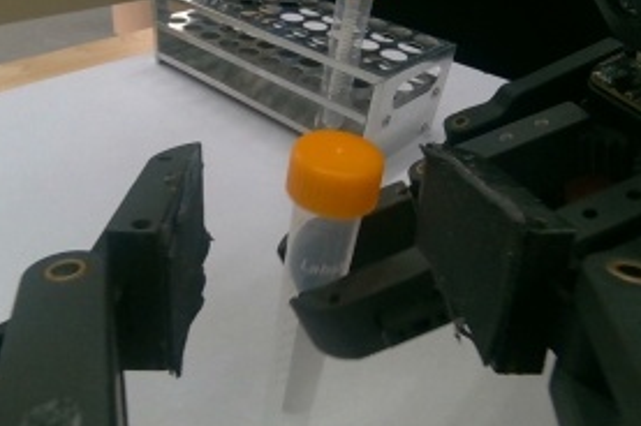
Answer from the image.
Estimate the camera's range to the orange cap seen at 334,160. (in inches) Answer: 4.3 in
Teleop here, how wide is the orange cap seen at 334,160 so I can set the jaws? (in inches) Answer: 0.8 in
